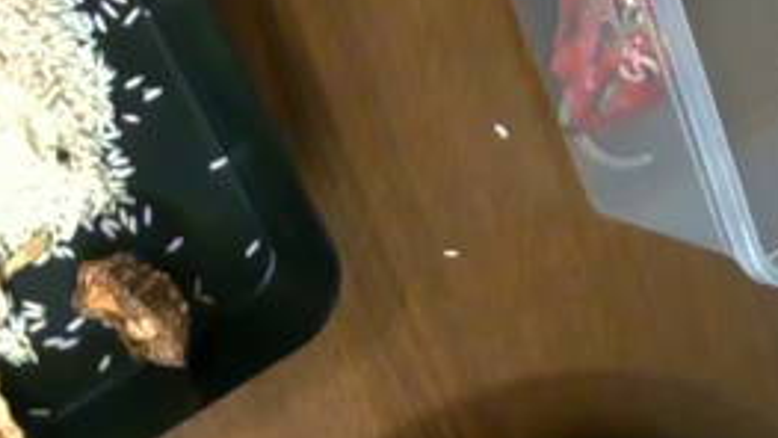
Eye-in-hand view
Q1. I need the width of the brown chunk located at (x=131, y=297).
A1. It measures about 2.4 centimeters.

